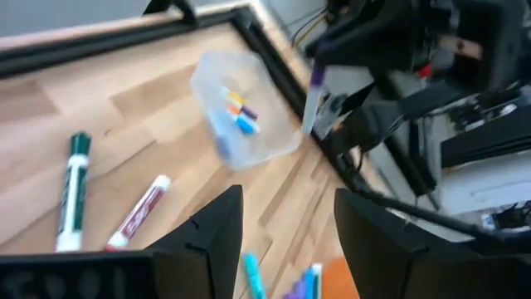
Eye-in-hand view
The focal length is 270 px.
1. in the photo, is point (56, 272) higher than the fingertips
No
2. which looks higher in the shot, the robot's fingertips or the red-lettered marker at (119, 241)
The robot's fingertips
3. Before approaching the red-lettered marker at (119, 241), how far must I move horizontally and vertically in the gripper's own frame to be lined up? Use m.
Left: 0.160 m, down: 0.120 m
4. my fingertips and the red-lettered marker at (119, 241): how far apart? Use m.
0.235 m
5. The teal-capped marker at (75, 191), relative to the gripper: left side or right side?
Left
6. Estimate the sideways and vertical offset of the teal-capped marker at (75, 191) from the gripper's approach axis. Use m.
Left: 0.197 m, down: 0.068 m
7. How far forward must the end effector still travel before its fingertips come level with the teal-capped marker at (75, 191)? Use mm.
131 mm
